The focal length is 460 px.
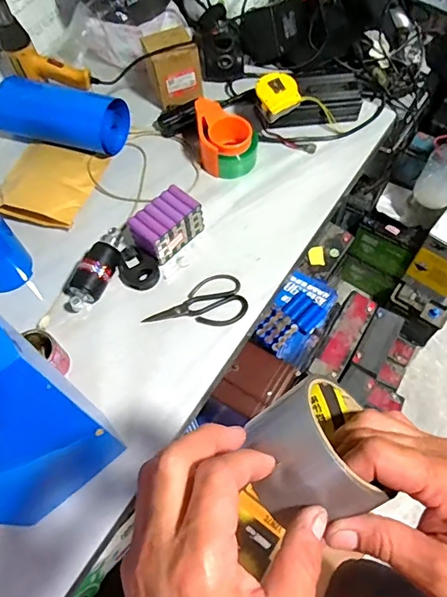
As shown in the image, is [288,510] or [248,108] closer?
[288,510]

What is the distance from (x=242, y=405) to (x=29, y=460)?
1.358ft

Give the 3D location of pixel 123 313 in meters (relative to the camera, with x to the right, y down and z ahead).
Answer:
(-0.163, 0.024, 0.747)

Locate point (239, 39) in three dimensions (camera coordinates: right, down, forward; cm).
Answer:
(3.3, -55.3, 98.4)

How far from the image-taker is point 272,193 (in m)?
0.86

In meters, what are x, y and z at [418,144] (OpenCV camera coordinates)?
(0.519, -0.410, 1.226)

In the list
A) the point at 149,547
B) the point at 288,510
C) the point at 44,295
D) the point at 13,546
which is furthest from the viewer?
the point at 44,295

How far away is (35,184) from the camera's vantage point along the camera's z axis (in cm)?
83.7

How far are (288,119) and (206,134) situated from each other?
18.8 centimetres

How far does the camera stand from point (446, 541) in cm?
25.8

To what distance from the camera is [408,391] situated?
1.43 metres

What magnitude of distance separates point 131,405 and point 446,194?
3.179 ft

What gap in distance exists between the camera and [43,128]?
35.21 inches

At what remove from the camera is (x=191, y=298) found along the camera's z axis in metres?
0.75

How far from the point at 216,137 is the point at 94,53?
0.40 metres

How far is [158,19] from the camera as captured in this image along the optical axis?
1003mm

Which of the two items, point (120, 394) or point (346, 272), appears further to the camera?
point (346, 272)

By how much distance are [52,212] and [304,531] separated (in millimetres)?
700

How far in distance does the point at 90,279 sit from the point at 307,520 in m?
0.56

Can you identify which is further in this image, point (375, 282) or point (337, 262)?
point (375, 282)

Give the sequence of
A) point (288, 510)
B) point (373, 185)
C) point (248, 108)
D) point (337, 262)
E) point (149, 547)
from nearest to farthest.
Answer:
point (149, 547)
point (288, 510)
point (248, 108)
point (337, 262)
point (373, 185)

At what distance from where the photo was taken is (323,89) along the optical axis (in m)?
0.90

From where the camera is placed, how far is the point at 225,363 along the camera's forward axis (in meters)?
0.71
